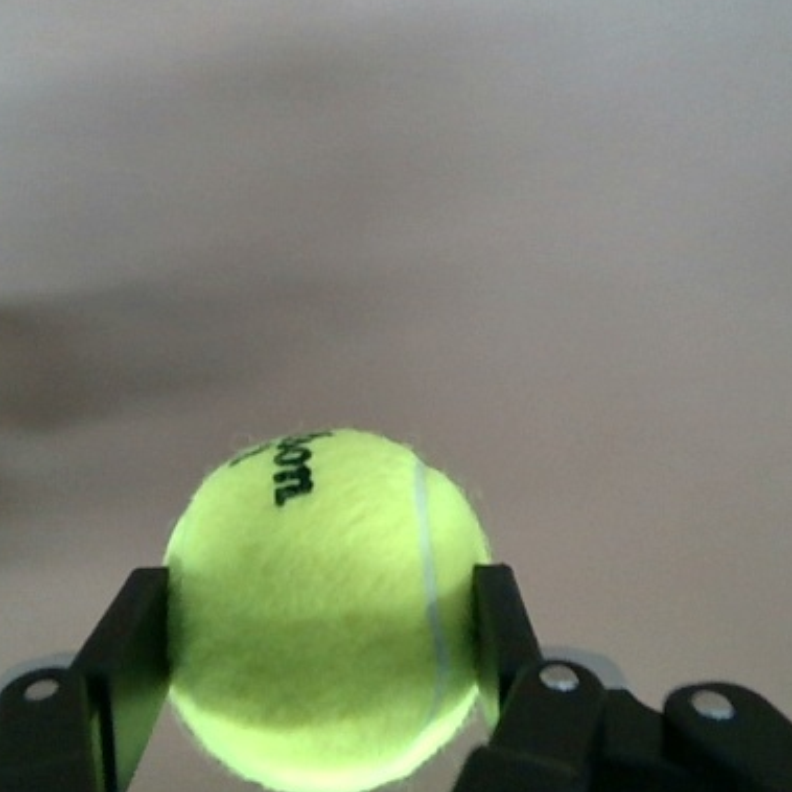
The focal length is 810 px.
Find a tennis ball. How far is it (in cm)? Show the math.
Pixel: (320, 556)
Endpoints: (170, 613), (471, 613)
Apparent size = 471 - 170 = 301 px
True size ~ 5.4 cm
Distance from the camera = focal length * true size / apparent size = 810 * 5.4 / 301 = 14.5 cm
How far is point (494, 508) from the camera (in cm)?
47.2
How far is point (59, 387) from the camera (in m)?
0.46
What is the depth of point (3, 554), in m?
0.51
